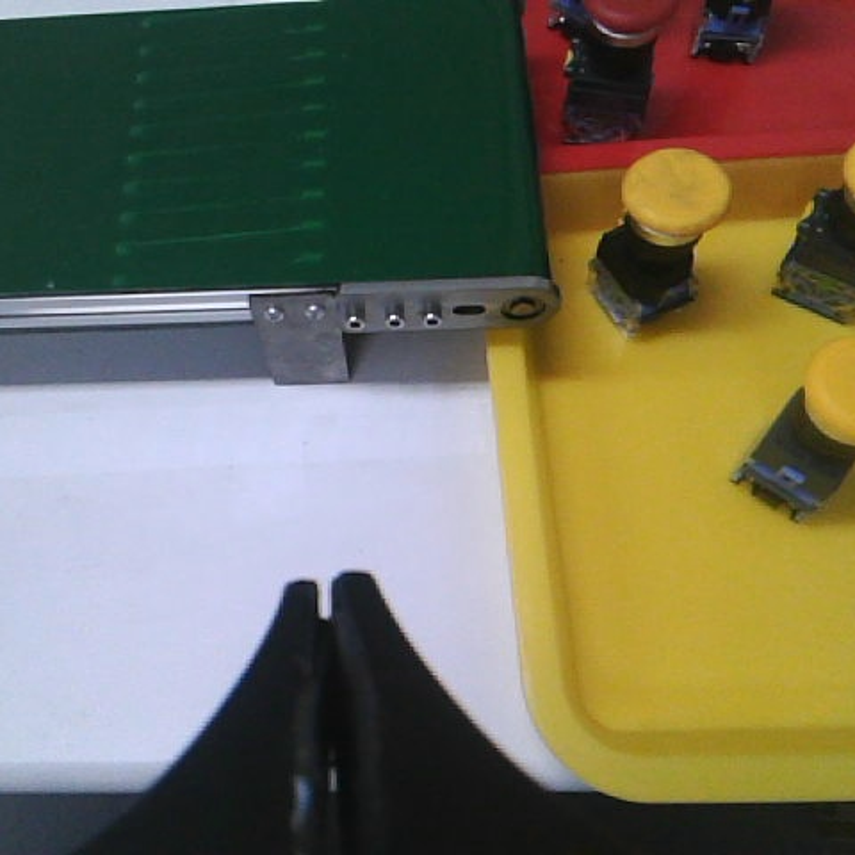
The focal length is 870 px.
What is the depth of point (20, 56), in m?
0.390
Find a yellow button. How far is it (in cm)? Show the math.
Pixel: (852, 373)
Edge pixels: (851, 337), (851, 444)
Span in pixels = 444 - 337 = 107 px
Real span ≈ 3.5 cm
Distance = focal length · real span / span in pixels = 870 · 3.5 / 107 = 28.5 cm
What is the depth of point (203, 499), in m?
0.367
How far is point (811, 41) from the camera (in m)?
0.441
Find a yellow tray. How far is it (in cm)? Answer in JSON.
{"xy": [709, 636], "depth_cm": 31.8}
